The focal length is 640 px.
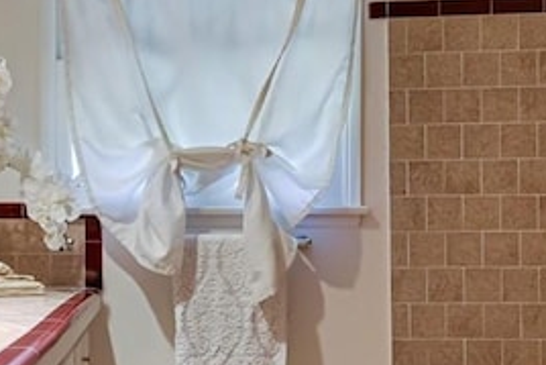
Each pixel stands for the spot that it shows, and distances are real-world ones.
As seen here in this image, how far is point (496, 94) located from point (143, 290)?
124cm

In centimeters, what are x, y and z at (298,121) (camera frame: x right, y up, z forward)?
(6, 18, 204)

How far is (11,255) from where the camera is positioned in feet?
6.36

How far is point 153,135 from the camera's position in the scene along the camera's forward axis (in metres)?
1.97

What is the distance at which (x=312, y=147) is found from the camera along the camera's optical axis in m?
2.03

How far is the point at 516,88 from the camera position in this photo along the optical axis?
221 cm

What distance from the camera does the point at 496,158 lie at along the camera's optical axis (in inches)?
86.1

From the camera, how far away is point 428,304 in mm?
2118

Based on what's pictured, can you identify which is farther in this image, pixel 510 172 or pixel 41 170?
pixel 510 172

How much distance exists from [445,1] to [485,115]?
1.23 feet

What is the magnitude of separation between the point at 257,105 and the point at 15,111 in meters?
0.78

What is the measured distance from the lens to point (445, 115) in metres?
2.18

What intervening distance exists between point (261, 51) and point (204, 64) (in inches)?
7.0

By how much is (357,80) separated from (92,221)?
0.94m

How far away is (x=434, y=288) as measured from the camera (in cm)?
213

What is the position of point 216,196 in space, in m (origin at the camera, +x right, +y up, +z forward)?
(-0.18, -0.05, 2.05)

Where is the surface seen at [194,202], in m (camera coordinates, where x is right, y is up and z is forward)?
(-0.25, -0.07, 2.03)

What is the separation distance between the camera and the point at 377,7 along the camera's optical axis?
2208 mm

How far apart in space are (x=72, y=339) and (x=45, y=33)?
1.16 metres

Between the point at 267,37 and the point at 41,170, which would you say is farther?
the point at 267,37
